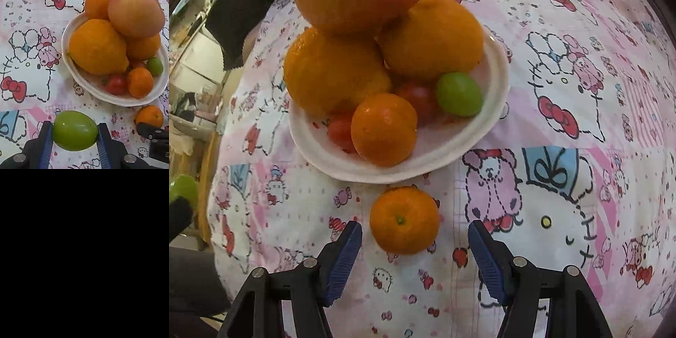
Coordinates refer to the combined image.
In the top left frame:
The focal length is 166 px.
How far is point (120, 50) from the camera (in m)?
0.22
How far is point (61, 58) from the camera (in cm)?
26.2
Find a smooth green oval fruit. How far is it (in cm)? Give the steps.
Location: (75, 131)
Edge pixels: (52, 130), (98, 130)
Span in the image = 98 - 52 = 46 px
Physical span ~ 3.1 cm
Distance from the camera = focal length * physical span / span in the image = 166 * 3.1 / 46 = 11.2 cm
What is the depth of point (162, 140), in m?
0.15
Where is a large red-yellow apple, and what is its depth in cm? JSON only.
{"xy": [136, 9], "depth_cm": 16.9}
